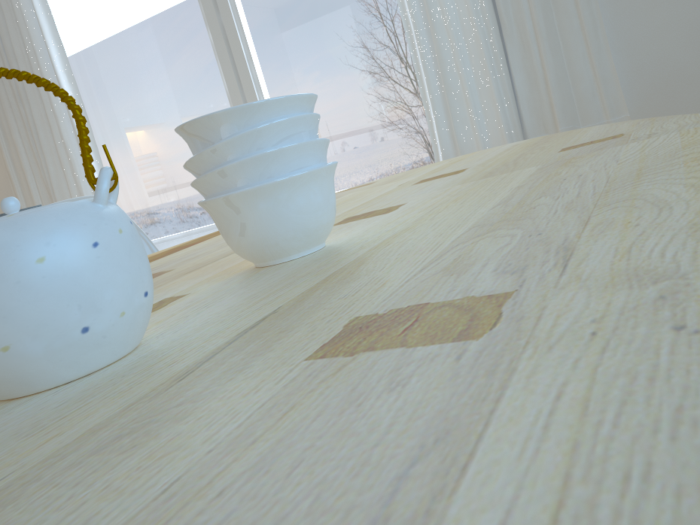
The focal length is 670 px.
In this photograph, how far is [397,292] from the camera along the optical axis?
0.40m

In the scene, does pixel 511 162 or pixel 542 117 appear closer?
pixel 511 162

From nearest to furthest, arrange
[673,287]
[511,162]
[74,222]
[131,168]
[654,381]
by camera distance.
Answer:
[654,381]
[673,287]
[74,222]
[511,162]
[131,168]

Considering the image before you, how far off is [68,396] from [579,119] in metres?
2.47

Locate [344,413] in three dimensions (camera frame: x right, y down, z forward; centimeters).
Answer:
(0, 5, 24)

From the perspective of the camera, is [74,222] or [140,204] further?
[140,204]

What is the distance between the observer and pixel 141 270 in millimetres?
444

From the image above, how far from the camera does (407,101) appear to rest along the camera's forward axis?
299 centimetres

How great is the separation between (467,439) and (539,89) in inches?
101

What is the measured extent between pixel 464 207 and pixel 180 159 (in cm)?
316

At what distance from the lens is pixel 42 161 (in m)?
3.78

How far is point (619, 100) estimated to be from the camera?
2465mm

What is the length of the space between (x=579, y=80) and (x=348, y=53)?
1.07 meters

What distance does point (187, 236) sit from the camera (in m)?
3.72

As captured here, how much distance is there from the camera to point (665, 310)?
0.82 feet

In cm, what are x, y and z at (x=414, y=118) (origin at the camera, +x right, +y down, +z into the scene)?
(29, -65, 300)

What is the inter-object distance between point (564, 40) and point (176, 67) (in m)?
1.99

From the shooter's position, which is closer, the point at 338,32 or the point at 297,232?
the point at 297,232

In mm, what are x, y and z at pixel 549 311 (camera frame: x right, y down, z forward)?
(85, 21, 287)

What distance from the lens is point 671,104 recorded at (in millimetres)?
2470

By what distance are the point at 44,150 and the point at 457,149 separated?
2394 millimetres

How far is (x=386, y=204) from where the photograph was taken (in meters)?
0.96

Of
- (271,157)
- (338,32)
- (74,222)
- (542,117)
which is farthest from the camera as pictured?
(338,32)
